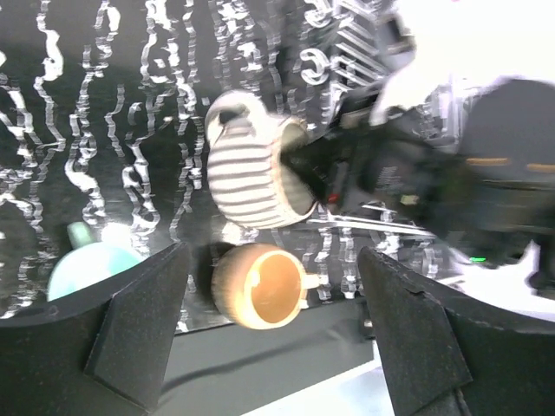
Question: If the arm swaps the places of the handle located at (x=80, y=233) and the tan cup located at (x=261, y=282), which way does the tan cup travel in the image, right or left?
a) left
b) right
Answer: a) left

Question: If the image were rotated a full 360 degrees, which side would the handle be on, right or left?
a) left
b) right
Answer: a) left

